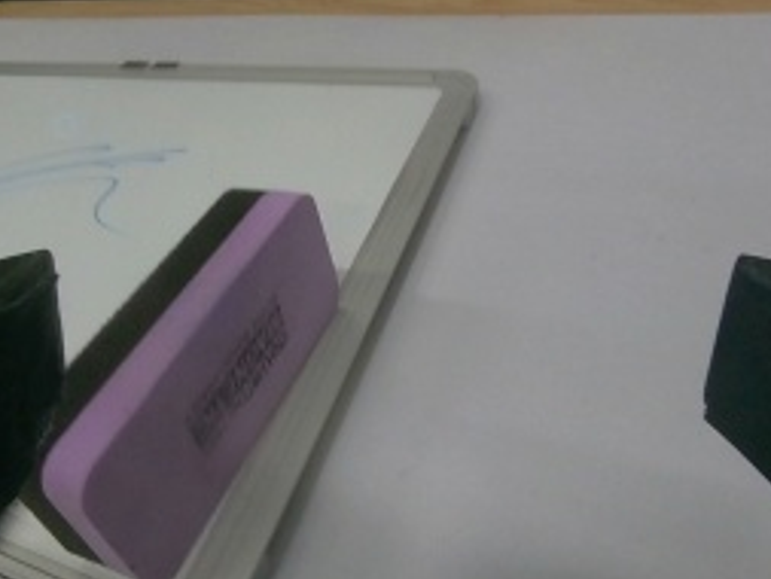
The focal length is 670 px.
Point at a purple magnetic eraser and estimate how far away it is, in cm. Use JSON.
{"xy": [153, 446], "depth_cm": 15.6}
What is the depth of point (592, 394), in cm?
19.9
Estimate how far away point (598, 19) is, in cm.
39.5
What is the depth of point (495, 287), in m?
0.24
